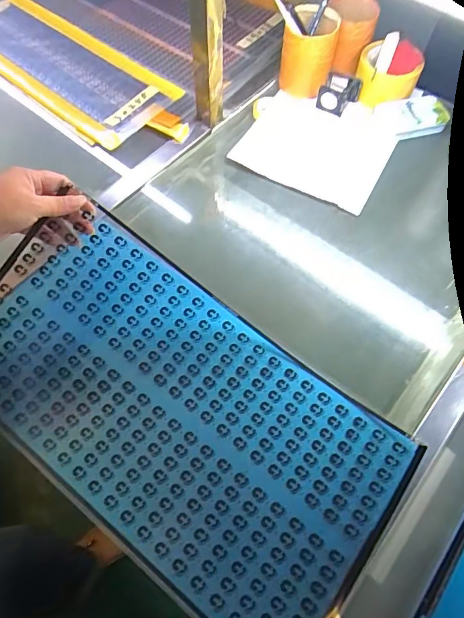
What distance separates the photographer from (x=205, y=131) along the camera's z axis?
67.5cm

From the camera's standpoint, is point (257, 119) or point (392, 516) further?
point (257, 119)

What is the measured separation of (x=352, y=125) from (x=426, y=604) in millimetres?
648

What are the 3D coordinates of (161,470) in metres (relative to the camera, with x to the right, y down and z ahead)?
(-0.074, 0.169, 0.439)

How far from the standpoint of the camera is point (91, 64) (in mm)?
734

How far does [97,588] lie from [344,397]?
874mm

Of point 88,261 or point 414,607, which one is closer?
point 414,607

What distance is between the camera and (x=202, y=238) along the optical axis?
61.6cm

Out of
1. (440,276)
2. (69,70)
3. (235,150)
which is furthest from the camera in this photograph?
(69,70)

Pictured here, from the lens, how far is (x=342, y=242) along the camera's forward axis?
0.558 m

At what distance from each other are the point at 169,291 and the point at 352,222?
273 millimetres

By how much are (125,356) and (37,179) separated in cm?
21.7

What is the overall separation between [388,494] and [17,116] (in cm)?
134.0

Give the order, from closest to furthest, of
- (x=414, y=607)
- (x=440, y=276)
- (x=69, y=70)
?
(x=414, y=607)
(x=440, y=276)
(x=69, y=70)

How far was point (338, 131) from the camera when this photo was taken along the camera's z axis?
687 mm

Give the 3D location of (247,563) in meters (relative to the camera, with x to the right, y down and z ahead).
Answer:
(0.014, 0.242, 0.401)

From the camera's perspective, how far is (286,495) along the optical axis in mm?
429

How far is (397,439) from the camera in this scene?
1.472 feet

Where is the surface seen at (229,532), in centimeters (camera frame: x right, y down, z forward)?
(-0.2, 21.9, 41.4)

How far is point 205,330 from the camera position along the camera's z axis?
1.640 feet

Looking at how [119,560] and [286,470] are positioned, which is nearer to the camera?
[286,470]

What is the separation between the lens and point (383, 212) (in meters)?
0.604

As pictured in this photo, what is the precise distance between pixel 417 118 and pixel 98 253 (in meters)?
0.524
